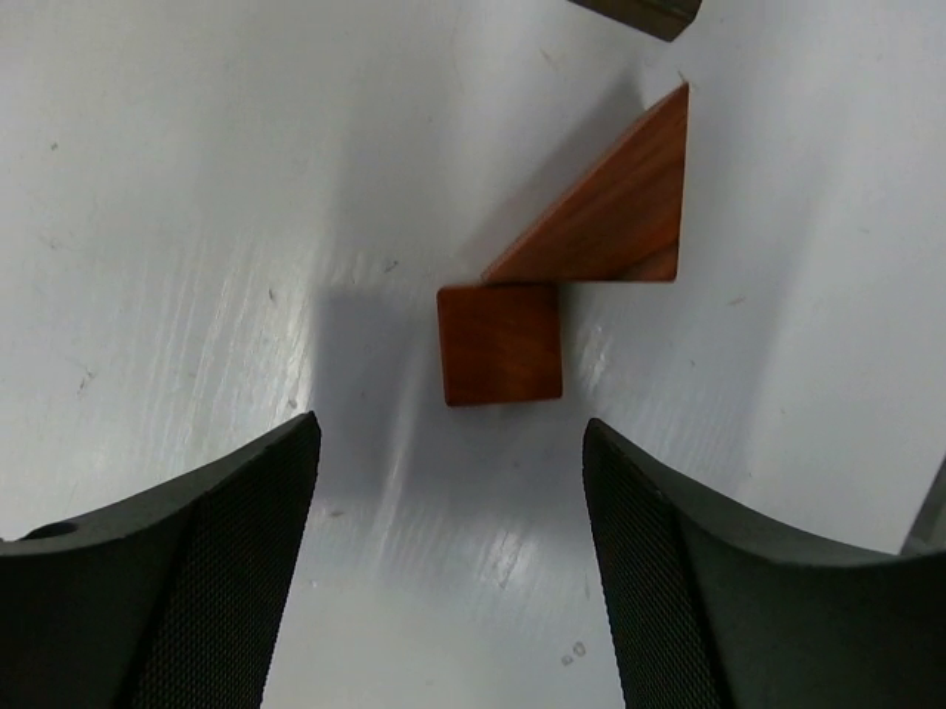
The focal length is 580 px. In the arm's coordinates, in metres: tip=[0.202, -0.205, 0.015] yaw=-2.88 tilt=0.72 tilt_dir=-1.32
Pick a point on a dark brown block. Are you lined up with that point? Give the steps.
Dark brown block: pixel (500, 338)
Going straight down, the gripper lands at: (449, 415)
Gap right in the image: about 0.013 m
Gap up in the image: about 0.024 m
Image right, in the arm's axes = (cos(yaw), sin(yaw)) = (cos(-2.88), sin(-2.88)) = (-0.966, -0.259)
Image up, in the arm's axes = (-sin(yaw), cos(yaw)) = (0.259, -0.966)
Move = gap right * image right + gap up * image up = 0.013 * (-0.966, -0.259) + 0.024 * (0.259, -0.966) = (-0.006, -0.027) m
New position = tip + move = (0.202, -0.205) + (-0.006, -0.027) = (0.196, -0.232) m
Distance to move = sqrt((-0.006)^2 + (-0.027)^2) = 0.028 m
Lined up (within 0.02 m)? 0.028 >= 0.02, so no
